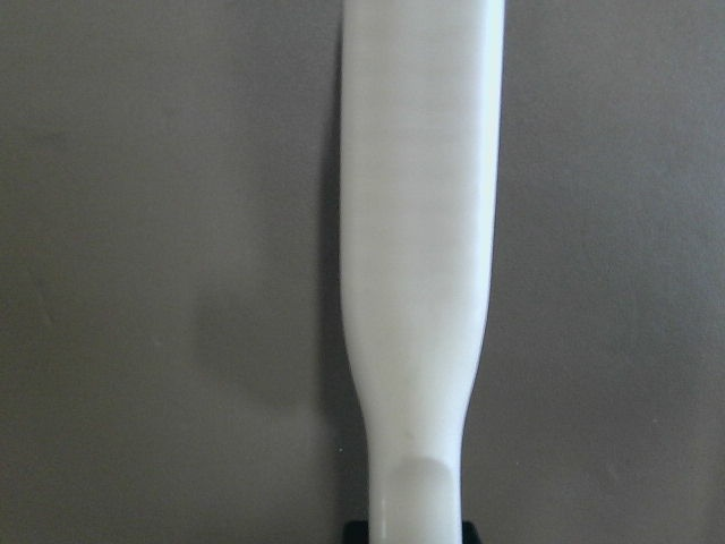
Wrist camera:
1. Find the distance between the surface at (65, 394) and the surface at (250, 77). In mm, please.
148 mm
2. I'm wondering how far the surface at (586, 203) is from the surface at (65, 342). In mm, please.
216 mm
3. Length of the straight line joining the surface at (315, 315) and the surface at (87, 478), in mm?
115 mm
4. the camera and the surface at (65, 342) less than 100 mm apart?
no
